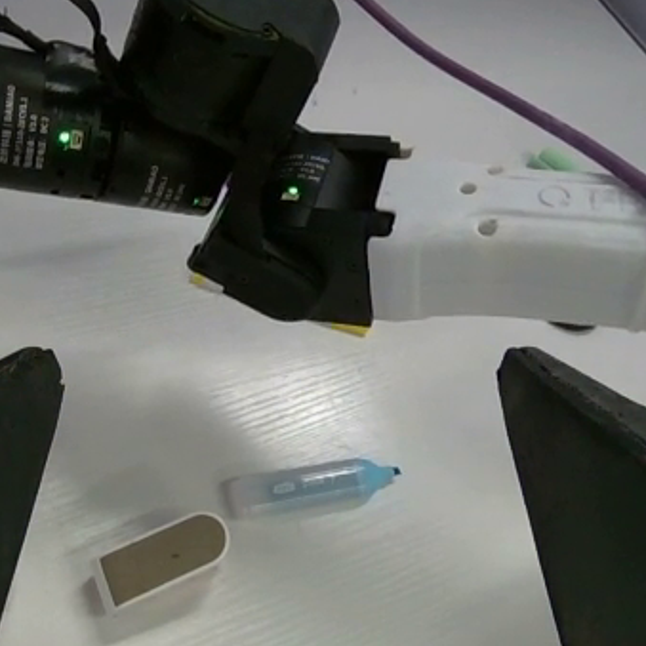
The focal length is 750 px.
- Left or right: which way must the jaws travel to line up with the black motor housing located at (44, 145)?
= left
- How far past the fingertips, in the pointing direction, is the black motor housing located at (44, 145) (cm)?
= 13.1
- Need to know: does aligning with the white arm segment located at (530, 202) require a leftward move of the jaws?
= No
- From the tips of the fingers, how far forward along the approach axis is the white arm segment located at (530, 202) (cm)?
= 12.0
